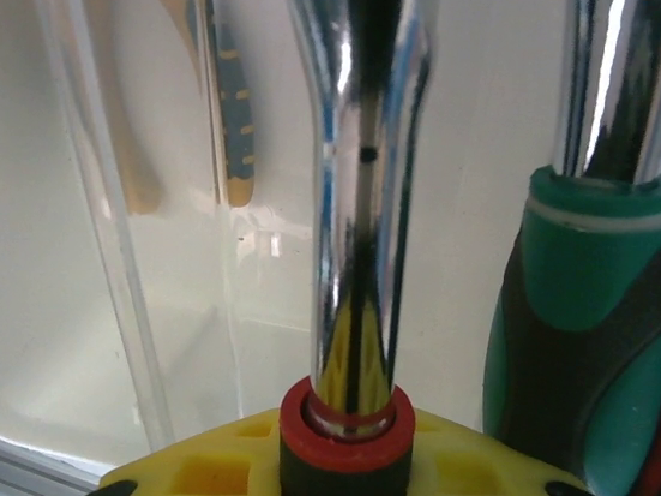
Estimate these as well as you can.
The picture puts the red-collared black handle located at (348, 441) at a depth of 6.1 cm.
The Euclidean distance from the red-collared black handle located at (348, 441) to point (6, 59) measures 14.9 cm.
Of the two, point (364, 395) and point (113, 311), the one nearest the camera is point (364, 395).
Point (247, 492) is at a depth of 6.3 cm.
Measured point to point, point (113, 311) and point (364, 395) are 16.1 cm apart.
Comparing how far point (6, 59) and point (614, 233) are from the camera, the nearer is point (614, 233).
